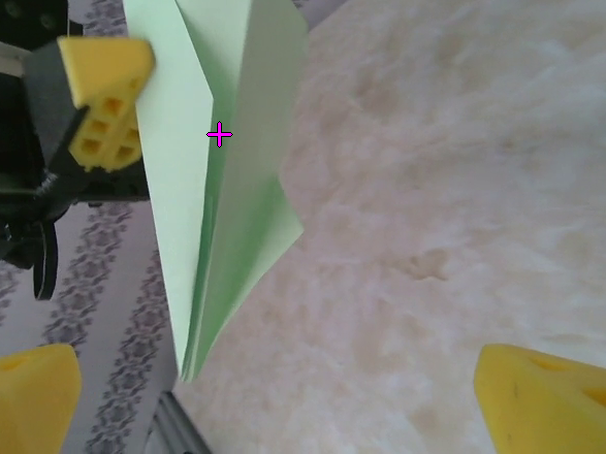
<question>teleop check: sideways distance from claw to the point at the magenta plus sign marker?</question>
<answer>Looks like 2.2 cm to the left.</answer>
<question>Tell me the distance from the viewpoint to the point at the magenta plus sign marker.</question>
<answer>Estimated at 15.4 cm.</answer>
